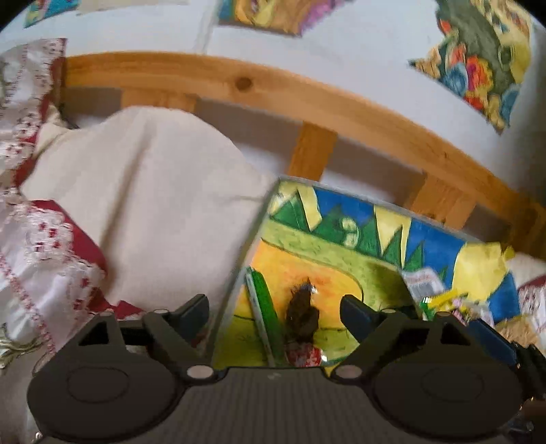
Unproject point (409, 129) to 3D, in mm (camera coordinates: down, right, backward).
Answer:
(-138, 173, -272)

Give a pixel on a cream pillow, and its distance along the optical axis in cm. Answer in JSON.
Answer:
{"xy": [137, 204], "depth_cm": 21.9}

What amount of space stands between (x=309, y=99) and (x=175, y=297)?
259 millimetres

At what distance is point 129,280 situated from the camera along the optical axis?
0.196 metres

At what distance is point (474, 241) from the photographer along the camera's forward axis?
277 mm

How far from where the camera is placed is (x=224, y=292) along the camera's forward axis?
217 millimetres

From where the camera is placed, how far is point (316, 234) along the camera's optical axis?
27.8cm

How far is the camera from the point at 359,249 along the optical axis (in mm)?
274

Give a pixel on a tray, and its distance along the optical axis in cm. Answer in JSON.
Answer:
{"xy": [240, 279], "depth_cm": 21.5}

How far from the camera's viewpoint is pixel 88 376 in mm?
46

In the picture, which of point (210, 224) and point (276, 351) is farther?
point (210, 224)

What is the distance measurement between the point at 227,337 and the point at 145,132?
0.224 m

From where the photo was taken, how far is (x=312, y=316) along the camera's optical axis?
0.669 feet

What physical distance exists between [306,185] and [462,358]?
0.257 meters

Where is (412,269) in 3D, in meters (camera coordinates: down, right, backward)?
(0.038, 0.163, -0.267)

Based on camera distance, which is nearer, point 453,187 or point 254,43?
point 254,43

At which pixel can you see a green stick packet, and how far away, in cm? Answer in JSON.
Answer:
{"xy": [264, 304], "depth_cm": 20.5}

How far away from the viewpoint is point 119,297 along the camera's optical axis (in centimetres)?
18.7

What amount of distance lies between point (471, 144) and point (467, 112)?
2.35 inches

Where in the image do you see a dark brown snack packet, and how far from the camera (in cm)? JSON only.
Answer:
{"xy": [302, 318], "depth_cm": 20.0}

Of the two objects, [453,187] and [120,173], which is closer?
[120,173]
